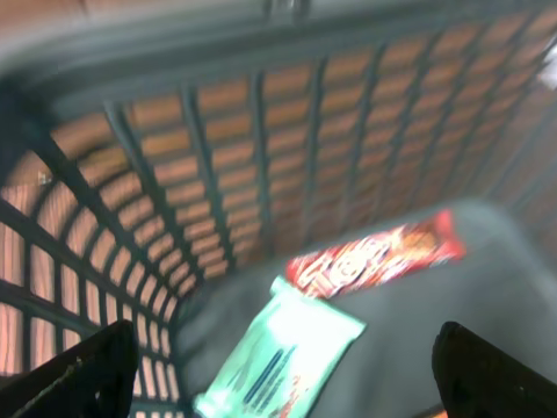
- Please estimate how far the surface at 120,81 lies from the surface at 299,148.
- About 11.9 cm apart.
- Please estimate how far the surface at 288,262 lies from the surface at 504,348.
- About 20.5 cm apart.
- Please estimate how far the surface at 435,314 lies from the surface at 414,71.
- About 21.9 cm apart.
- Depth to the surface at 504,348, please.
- Somewhere near 32.5 cm.
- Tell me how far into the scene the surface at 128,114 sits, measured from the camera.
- About 18.9 cm.
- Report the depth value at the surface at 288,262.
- The camera is 36.3 cm from the surface at 288,262.
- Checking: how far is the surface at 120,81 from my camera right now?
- Looks like 17.4 cm.
